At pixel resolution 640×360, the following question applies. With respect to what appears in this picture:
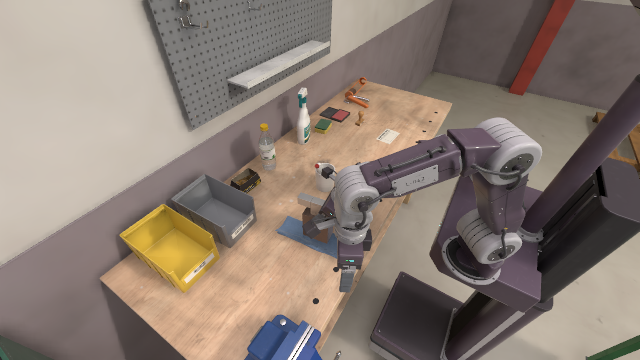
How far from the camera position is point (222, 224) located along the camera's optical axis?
1009mm

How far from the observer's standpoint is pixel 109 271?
872 mm

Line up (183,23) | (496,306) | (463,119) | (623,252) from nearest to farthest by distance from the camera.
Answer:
(183,23)
(496,306)
(623,252)
(463,119)

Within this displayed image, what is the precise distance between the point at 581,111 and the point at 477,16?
1.787m

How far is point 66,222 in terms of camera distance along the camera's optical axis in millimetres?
729

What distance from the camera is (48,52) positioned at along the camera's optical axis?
1.899 feet

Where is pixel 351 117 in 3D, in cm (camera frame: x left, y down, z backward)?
(-18.0, -35.7, -158.4)

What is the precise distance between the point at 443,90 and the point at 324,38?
10.015ft

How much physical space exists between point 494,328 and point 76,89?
55.20 inches

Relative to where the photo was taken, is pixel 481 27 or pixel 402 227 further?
pixel 481 27

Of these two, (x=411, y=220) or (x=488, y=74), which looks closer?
(x=411, y=220)

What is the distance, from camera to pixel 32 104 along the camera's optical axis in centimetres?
58.8

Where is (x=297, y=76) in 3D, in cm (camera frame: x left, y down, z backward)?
(11.1, -50.9, -136.4)

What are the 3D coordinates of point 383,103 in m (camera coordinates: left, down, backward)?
(-0.392, -0.473, -1.713)

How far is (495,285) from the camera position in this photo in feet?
2.340

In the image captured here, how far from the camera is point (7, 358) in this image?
0.620 metres

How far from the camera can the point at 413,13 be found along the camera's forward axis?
8.254 ft

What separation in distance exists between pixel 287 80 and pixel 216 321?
102.5 centimetres

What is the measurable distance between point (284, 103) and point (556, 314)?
200.3cm

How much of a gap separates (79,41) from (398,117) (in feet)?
4.557

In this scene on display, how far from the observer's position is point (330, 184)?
1117mm

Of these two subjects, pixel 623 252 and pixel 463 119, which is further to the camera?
pixel 463 119

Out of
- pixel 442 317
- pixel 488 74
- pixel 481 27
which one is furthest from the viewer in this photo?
pixel 488 74
